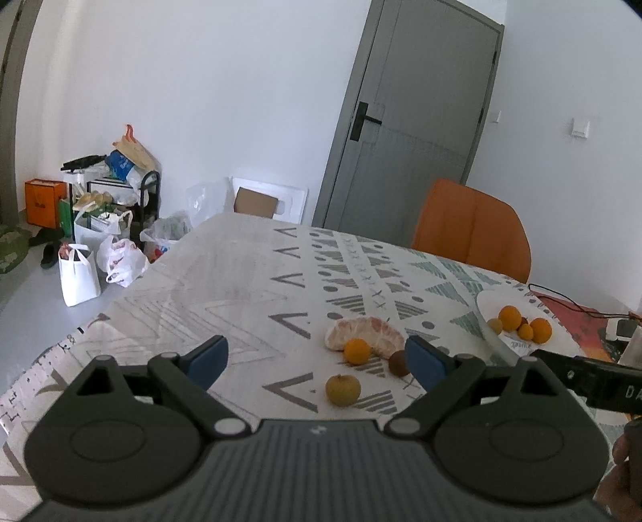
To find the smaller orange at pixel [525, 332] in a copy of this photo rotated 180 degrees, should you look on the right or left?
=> Left.
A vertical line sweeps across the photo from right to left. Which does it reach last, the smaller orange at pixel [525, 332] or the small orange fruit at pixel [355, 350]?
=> The small orange fruit.
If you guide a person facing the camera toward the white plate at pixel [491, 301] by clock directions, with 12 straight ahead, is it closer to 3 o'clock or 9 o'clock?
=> 9 o'clock.
